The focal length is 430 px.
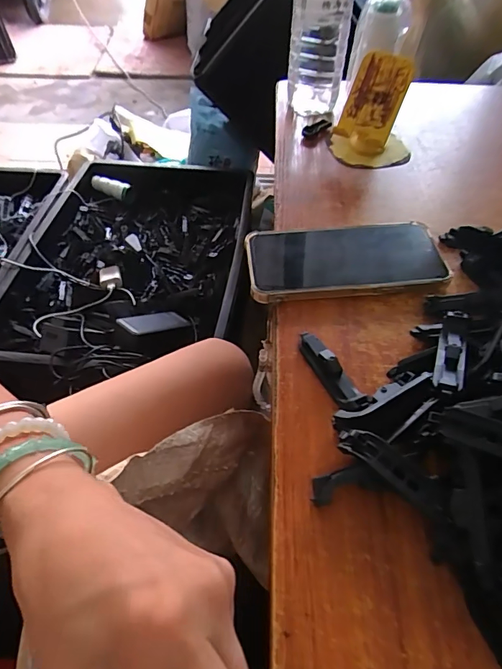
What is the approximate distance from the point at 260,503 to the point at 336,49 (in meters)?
0.516

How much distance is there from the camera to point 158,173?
104.7 cm

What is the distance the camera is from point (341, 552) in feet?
0.788

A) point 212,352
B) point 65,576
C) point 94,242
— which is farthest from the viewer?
point 94,242

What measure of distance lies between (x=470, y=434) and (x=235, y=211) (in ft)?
2.798

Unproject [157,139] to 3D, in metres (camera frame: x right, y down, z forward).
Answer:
(-0.284, -0.590, 1.313)

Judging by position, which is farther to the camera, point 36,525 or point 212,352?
point 212,352

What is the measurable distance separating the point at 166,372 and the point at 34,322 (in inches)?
17.60

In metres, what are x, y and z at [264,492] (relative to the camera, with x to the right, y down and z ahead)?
(0.011, 0.135, 0.371)

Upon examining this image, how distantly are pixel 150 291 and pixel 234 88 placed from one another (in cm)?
44.0

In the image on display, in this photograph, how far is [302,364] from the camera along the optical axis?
0.321 m

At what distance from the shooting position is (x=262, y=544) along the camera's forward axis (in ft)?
1.139

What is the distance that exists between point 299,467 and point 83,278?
711mm

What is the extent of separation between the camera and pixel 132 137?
1.247 meters

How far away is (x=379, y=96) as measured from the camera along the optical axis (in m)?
0.468

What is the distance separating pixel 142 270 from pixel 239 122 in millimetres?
414

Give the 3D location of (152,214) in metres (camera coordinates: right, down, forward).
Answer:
(-0.225, -0.274, 0.996)

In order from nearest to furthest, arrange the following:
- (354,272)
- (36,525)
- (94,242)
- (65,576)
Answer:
(65,576), (36,525), (354,272), (94,242)

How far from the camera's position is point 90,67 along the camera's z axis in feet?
7.474

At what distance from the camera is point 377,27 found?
0.534 m

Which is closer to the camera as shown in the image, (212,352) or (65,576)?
(65,576)

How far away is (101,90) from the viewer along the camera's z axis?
2.081 meters

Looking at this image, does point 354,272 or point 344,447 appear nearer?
point 344,447
